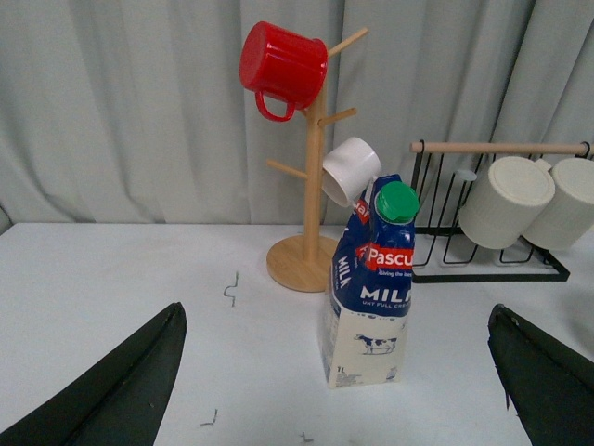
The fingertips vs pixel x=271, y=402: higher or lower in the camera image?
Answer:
higher
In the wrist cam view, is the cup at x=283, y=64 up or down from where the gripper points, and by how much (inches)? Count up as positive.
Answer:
1.1
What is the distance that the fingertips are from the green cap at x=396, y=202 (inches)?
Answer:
7.3
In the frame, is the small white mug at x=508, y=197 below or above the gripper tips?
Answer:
above
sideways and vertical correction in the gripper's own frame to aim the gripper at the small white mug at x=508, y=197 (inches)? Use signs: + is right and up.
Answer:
9.0, -4.2
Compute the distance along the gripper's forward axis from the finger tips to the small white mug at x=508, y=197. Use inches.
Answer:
11.7
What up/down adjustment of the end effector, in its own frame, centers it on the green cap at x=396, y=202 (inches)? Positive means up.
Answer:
-2.0
